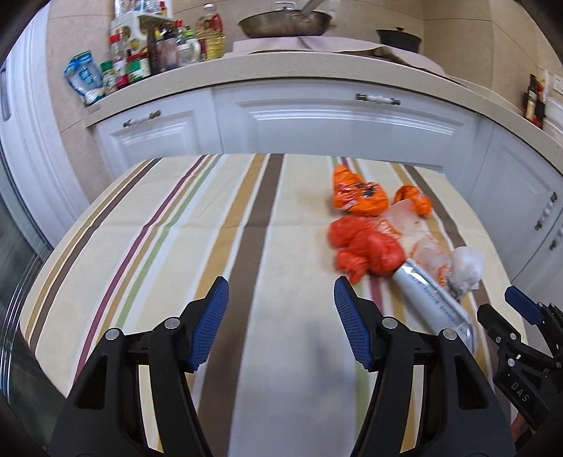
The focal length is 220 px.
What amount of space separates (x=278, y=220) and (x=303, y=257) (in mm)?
67

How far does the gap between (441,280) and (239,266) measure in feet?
0.715

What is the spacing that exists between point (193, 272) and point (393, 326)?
21.3 centimetres

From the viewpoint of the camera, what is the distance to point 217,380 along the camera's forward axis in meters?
0.143

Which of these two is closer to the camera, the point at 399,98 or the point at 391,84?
the point at 391,84

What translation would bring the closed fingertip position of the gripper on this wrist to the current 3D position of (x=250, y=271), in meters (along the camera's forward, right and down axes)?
(0.097, -0.034, 0.012)

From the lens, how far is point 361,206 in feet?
0.838

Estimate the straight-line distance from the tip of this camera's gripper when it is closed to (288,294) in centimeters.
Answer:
8.2

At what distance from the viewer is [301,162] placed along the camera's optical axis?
1.341ft

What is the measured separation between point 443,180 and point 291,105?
38.7 centimetres

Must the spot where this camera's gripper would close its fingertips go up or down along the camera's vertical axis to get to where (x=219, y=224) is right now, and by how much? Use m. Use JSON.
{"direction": "up", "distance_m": 0.039}

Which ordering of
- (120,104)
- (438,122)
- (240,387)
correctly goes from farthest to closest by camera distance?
(438,122)
(120,104)
(240,387)

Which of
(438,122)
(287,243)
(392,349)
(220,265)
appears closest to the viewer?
(392,349)

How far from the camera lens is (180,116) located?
44.4 cm

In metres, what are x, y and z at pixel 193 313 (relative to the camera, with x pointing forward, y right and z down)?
(0.085, -0.039, 0.038)

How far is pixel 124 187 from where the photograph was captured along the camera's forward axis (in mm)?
386

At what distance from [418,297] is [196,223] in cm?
28.4

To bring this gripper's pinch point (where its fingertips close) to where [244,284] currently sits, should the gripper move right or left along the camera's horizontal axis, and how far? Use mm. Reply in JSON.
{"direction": "left", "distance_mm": 39}

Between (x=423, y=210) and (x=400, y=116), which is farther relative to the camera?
(x=400, y=116)

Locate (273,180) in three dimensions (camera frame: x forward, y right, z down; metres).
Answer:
(0.361, -0.015, -0.079)

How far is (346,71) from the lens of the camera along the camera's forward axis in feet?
1.234

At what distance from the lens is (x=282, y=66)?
0.372 m

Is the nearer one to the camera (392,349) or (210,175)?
(392,349)

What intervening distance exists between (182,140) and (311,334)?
20.78 inches

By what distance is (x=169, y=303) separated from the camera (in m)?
0.197

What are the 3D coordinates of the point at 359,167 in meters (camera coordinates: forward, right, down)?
(0.392, 0.150, -0.116)

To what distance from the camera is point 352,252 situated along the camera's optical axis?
21.4 centimetres
